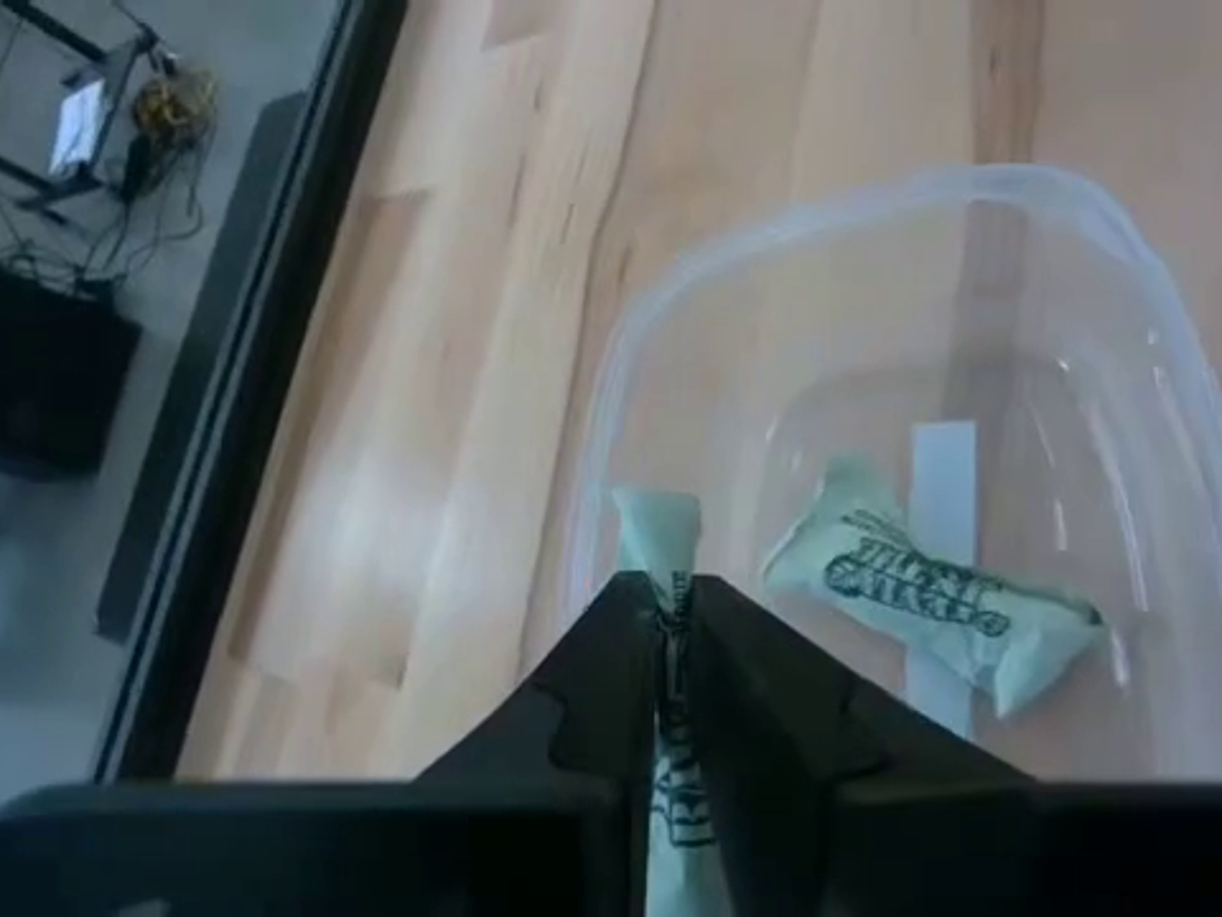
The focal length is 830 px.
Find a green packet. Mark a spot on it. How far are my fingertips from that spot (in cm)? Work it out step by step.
Where the fingertips would meet: pixel (671, 610), depth ≈ 11.0 cm
Green packet: pixel (1004, 632), depth ≈ 13.7 cm
Forward = object depth − fingertip depth = 13.7 − 11.0 = 2.7 cm
Right of the fingertips ≈ 5.8 cm
Down from the fingertips ≈ 0.9 cm
Distance = √(forward² + right² + down²) = √(2.7² + 5.8² + 0.9²) = 6.5 cm
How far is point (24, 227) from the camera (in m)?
2.87
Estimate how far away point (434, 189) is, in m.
0.28
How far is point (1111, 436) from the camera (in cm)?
14.7
